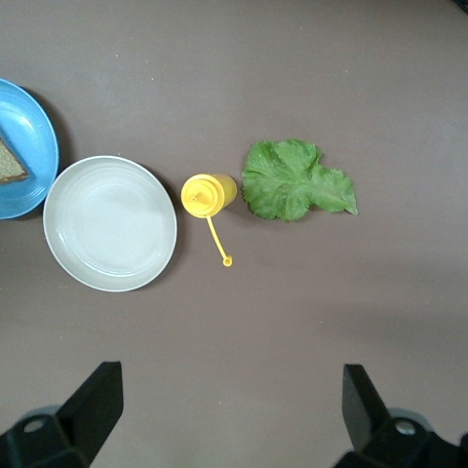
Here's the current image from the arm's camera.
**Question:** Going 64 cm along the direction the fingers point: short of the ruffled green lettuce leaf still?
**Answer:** No.

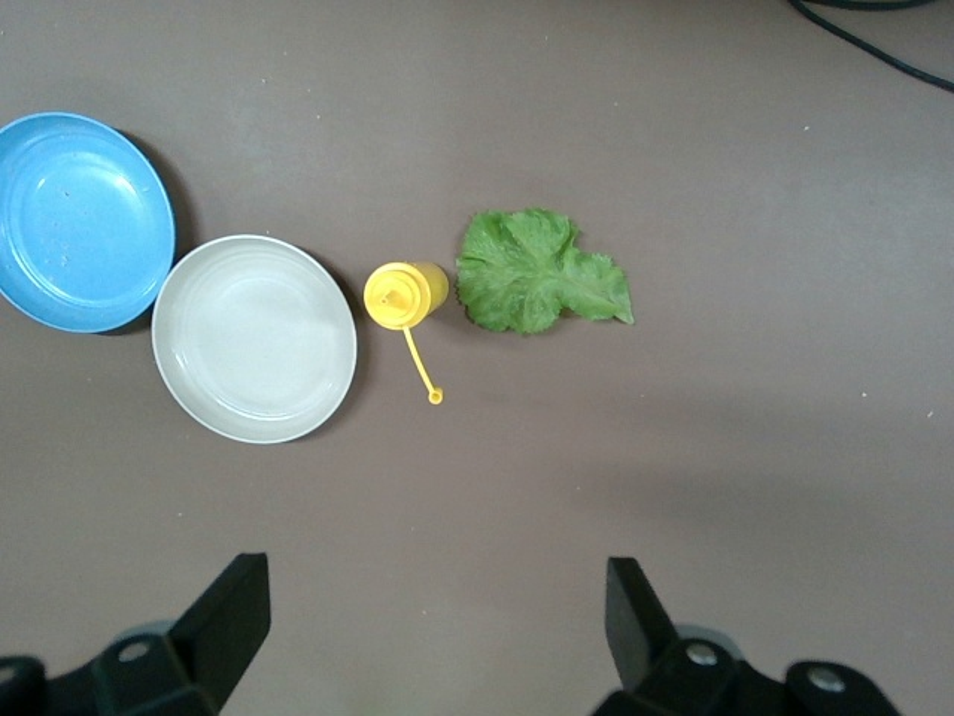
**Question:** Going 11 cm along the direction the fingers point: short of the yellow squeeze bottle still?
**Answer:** Yes.

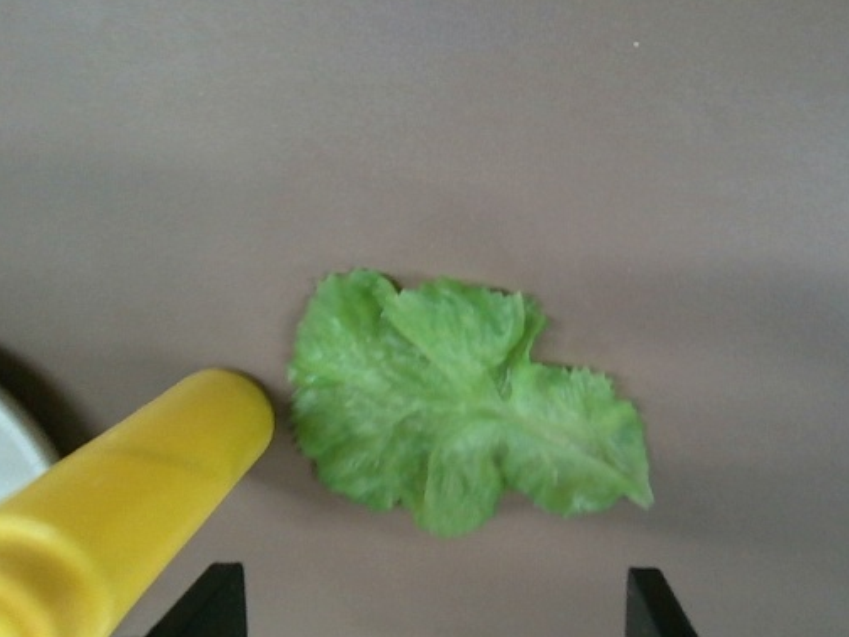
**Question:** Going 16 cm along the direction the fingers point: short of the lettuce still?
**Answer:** No.

